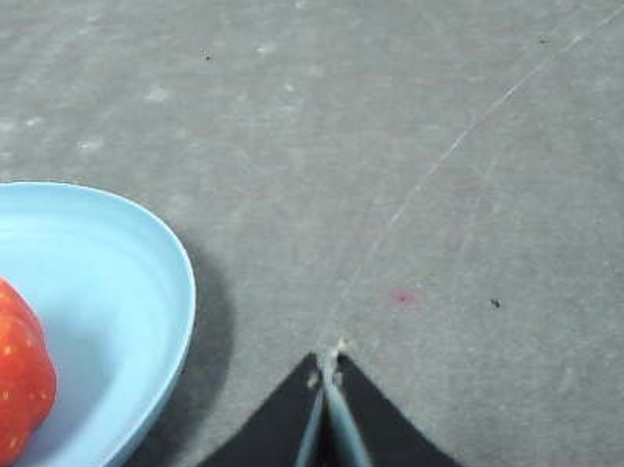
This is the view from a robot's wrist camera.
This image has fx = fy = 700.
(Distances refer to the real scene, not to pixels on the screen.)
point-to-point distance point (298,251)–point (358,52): 20.6 centimetres.
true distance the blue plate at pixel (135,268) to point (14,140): 16.7 centimetres.
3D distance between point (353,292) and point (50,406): 12.2 centimetres.
